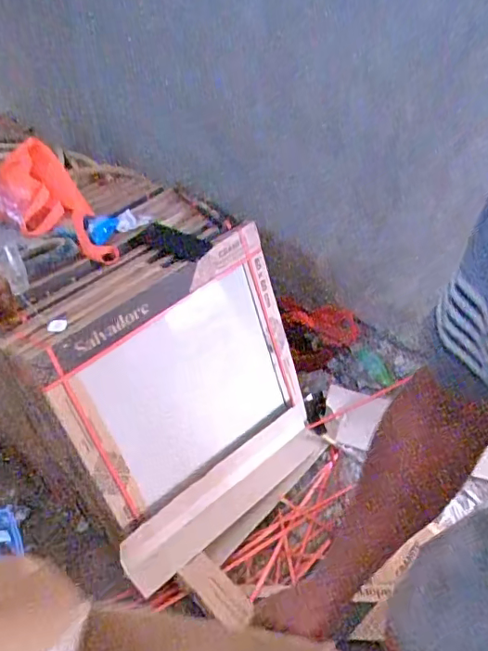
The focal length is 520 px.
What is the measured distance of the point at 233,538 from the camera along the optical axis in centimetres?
115.3

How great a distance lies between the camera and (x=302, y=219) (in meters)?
1.24

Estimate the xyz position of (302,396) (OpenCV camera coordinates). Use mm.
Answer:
(157, 189, 1383)

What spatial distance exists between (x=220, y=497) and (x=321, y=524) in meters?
0.23

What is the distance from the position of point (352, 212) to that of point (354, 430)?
55.2 centimetres

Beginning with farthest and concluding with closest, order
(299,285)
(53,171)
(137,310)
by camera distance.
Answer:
(299,285) → (53,171) → (137,310)

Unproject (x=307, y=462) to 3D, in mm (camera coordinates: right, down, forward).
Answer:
(158, 341, 1292)

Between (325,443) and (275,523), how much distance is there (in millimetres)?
250

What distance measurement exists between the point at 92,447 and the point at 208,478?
31.0 centimetres

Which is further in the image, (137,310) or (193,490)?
(193,490)

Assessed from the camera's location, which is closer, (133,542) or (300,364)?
(133,542)

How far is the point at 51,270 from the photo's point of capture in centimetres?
98.4

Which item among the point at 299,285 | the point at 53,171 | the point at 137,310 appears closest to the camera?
the point at 137,310

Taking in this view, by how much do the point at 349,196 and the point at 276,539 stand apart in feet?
2.66

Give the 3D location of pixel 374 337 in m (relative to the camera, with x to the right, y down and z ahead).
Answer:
(0.370, 0.033, 1.475)

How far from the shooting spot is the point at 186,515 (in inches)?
44.29

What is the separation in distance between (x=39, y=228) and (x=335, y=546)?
2.965 feet

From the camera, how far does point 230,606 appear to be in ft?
3.38

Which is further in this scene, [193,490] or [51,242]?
[193,490]

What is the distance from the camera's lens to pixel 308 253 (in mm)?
1302

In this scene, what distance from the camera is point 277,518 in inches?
46.31

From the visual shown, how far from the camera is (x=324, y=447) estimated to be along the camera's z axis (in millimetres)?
1314

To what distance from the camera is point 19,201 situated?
1036 mm
